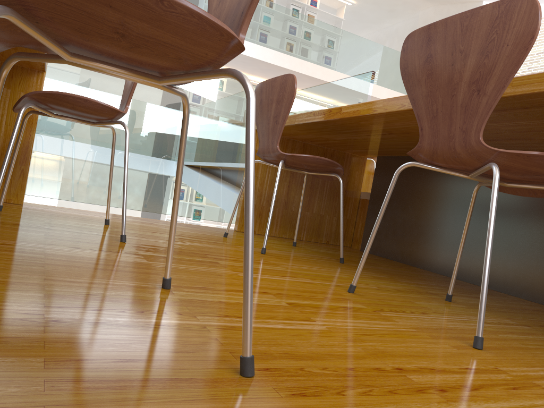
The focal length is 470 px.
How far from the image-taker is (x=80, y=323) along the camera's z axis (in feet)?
2.07

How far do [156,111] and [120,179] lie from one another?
38 cm

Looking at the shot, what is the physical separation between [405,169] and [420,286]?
1008 millimetres

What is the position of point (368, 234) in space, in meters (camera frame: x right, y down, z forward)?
(0.55, 0.17, 2.69)

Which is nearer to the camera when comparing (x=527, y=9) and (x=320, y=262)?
(x=527, y=9)

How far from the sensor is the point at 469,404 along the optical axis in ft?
1.94

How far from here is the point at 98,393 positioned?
1.46ft

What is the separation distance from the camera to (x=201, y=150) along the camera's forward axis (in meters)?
2.45

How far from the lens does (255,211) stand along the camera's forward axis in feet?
8.45

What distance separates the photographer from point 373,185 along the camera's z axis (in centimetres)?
272

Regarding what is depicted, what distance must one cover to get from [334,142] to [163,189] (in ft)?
2.99

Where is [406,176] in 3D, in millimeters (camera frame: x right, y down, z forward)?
(711, -147, 2486)

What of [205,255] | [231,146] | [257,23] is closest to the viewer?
[205,255]

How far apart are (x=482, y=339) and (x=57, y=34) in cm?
86

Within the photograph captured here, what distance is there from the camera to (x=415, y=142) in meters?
2.04

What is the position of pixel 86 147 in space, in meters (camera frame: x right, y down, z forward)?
(-0.85, -0.26, 2.17)

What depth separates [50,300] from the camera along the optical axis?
2.33 feet

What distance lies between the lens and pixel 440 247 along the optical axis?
2209 mm

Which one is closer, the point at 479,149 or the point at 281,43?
the point at 479,149

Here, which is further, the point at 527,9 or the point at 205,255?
the point at 205,255

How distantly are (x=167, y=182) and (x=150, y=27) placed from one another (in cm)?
190

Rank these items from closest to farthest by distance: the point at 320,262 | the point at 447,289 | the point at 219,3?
the point at 219,3
the point at 447,289
the point at 320,262

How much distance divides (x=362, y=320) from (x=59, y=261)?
642 millimetres
